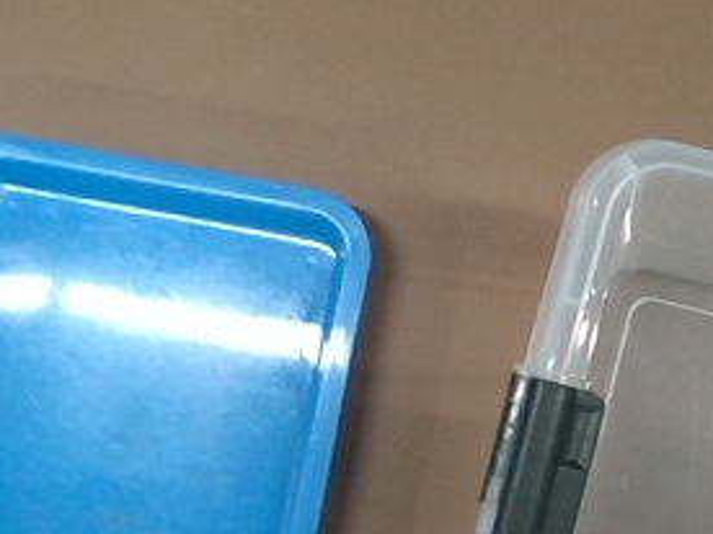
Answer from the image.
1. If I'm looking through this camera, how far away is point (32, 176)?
The photo places point (32, 176) at a depth of 605 millimeters.
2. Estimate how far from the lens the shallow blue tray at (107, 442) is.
In camera coordinates, the shallow blue tray at (107, 442) has a depth of 587 millimeters.
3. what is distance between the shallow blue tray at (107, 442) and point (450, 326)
The Euclidean distance from the shallow blue tray at (107, 442) to point (450, 326) measures 212 millimeters.
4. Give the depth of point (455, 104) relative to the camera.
Point (455, 104) sits 584 millimeters from the camera.
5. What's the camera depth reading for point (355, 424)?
From where the picture was taken, point (355, 424) is about 567 millimeters away.
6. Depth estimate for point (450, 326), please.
The z-distance from the camera to point (450, 326) is 567 millimeters.
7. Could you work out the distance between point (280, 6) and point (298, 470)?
Going straight from point (280, 6) to point (298, 470) covers 269 millimeters.
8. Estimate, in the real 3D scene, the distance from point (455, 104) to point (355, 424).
Point (455, 104) and point (355, 424) are 191 millimeters apart.
